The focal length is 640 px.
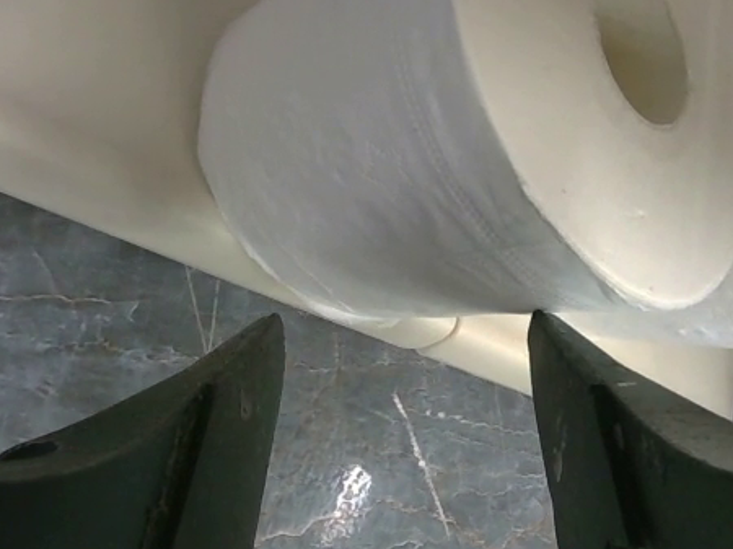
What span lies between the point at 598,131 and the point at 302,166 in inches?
2.45

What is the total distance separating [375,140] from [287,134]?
1.11 inches

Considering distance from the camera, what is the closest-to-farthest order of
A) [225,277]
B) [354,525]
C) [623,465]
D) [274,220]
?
[623,465] < [274,220] < [225,277] < [354,525]

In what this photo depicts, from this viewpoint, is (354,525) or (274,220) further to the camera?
(354,525)

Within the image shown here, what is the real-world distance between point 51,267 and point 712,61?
0.591 ft

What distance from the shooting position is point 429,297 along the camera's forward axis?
5.78 inches

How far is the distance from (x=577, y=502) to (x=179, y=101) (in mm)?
139

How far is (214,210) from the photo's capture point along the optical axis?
0.18m

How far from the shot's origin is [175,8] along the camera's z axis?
174 millimetres

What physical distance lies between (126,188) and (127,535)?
11.5 centimetres

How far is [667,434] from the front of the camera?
0.08 m

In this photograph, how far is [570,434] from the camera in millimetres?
110

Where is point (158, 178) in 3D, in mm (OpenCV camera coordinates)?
(-55, -26, 172)

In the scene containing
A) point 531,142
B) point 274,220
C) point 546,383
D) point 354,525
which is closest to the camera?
point 531,142

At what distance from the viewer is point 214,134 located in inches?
6.55

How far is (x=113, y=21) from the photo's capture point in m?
0.17

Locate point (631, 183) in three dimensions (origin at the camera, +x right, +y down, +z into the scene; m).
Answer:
(0.052, -0.018, 0.120)

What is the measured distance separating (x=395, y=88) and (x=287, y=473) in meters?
0.15

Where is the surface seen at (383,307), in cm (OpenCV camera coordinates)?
(0.5, 0.8, 16.5)

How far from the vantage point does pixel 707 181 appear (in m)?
0.14

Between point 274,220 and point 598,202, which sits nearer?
point 598,202

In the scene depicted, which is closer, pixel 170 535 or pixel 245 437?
pixel 170 535

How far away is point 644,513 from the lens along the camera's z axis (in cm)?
7.6
